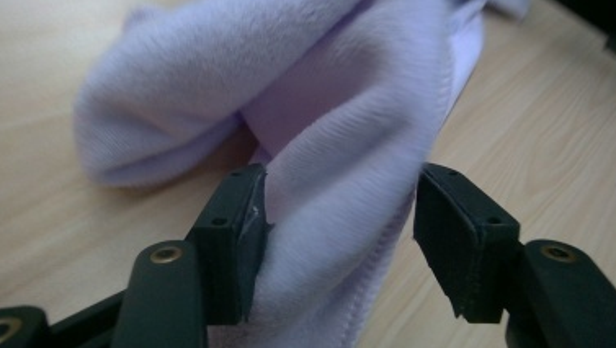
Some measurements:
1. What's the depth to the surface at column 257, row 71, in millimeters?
124
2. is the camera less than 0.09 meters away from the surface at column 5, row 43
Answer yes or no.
No
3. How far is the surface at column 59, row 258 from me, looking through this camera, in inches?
5.5
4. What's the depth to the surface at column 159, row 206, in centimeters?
16.2
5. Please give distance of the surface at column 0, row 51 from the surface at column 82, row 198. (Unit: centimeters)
10.3
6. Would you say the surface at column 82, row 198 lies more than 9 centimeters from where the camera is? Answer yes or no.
Yes
